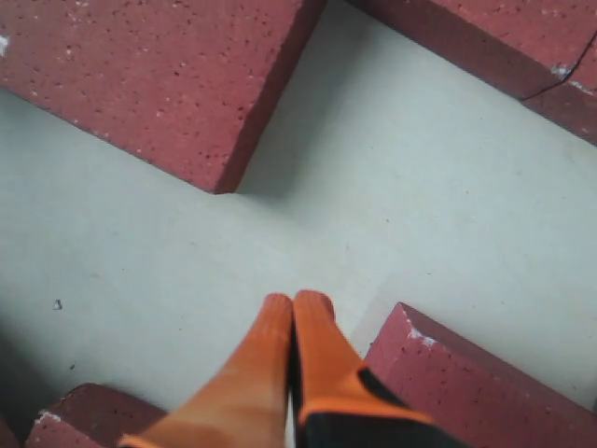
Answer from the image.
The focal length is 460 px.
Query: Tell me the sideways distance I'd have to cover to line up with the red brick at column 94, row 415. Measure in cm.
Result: 9.9 left
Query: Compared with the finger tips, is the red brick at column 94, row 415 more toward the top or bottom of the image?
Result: bottom
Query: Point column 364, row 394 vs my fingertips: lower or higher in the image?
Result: lower
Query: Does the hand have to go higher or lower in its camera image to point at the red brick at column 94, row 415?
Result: down
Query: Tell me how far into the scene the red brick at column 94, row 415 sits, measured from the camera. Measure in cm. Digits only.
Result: 22.9
